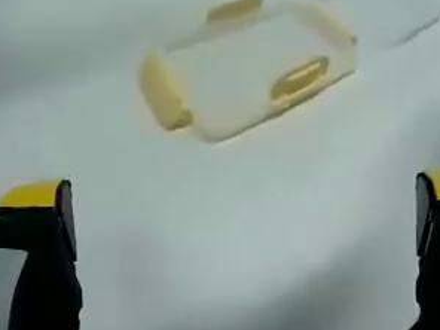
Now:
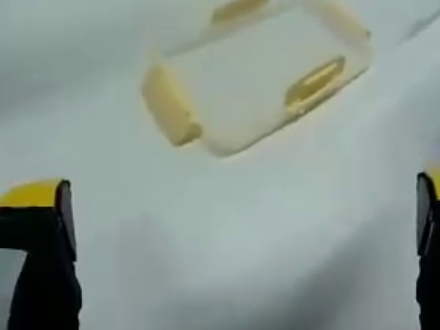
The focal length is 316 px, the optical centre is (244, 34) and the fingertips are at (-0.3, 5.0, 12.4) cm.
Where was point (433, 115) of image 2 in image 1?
[419, 118]
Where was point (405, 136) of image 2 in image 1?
[390, 135]
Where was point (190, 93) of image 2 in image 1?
[185, 85]
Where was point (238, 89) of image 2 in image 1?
[228, 83]
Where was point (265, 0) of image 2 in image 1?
[258, 5]
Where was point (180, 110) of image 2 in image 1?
[172, 98]
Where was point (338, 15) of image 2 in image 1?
[327, 22]
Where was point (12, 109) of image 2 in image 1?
[13, 93]
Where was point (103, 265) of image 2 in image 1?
[101, 256]
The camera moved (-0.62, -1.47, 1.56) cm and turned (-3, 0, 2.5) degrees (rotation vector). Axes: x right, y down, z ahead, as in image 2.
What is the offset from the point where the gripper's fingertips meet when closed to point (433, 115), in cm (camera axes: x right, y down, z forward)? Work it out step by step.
Same point in image 1: (419, 118)
Lens distortion: too large to triangulate
Estimated depth ≈ 23.2 cm
Right of the camera ≈ 16.4 cm
Down from the camera ≈ 7.0 cm
From the fingertips = (right, down, depth) - fingertips = (16.4, 7.0, 23.2) - (-0.3, 5.0, 12.4) = (16.7, 2.0, 10.8) cm
Would the fingertips close on that exact spot? no
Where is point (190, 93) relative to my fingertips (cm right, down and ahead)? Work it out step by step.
Same point in image 1: (185, 85)
Lens distortion: small
Corrected for the turn = (185, 85) rotated by (3, 0, -2.5) degrees = (187, 71)
Disparity in y = 71 - 93 = -22 px
Pixels from centre = 71 - 34 = 37 px
Depth = (focal length * move down - pixels from centre * move ahead) / disparity = (316 * (-1.47) - 37 * 1.56) / (-22) = (-464.52 - 57.72) / (-22) = -522.24 / (-22) = 23.7 cm
Right of the camera = (x - centre x) * depth / focal length = (190 - 244) * 23.7 / 316 = -4.0 cm
Down from the camera = (y - centre y) * depth / focal length = (93 - 34) * 23.7 / 316 = 4.4 cm
From the fingertips = (right, down, depth) - fingertips = (-4.0, 4.4, 23.7) - (-0.3, 5.0, 12.4) = (-3.7, -0.6, 11.3) cm
Would the fingertips close on that exact spot? no
